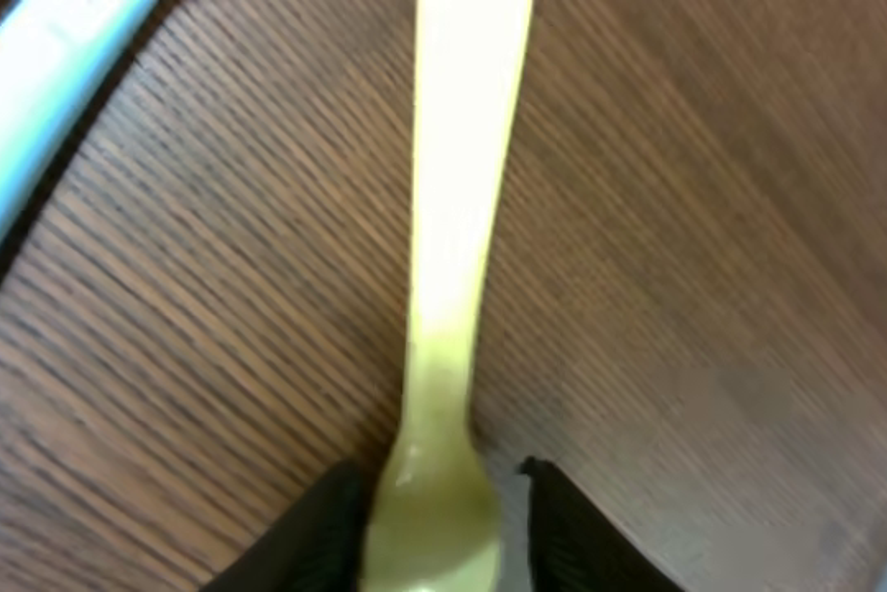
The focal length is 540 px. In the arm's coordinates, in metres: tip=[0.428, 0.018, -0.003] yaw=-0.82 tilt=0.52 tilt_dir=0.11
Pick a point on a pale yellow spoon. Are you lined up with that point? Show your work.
Pale yellow spoon: pixel (432, 541)
Spot straight below the gripper: (438, 479)
Offset right in the picture ≈ -0.001 m
Offset up in the picture ≈ -0.011 m
Picture right, in the arm's axes = (cos(yaw), sin(yaw)) = (cos(-0.82), sin(-0.82)) = (0.682, -0.731)
Picture up, in the arm's axes = (-sin(yaw), cos(yaw)) = (0.731, 0.682)
Move = offset right · picture right + offset up · picture up = -0.001 · (0.682, -0.731) + (-0.011) · (0.731, 0.682) = (-0.009, -0.007) m
New position = tip + move = (0.428, 0.018) + (-0.009, -0.007) = (0.419, 0.011) m
Distance to move = √((-0.009)² + (-0.007)²) = 0.011 m
Lined up (within 0.02 m)? 0.011 < 0.02, so yes
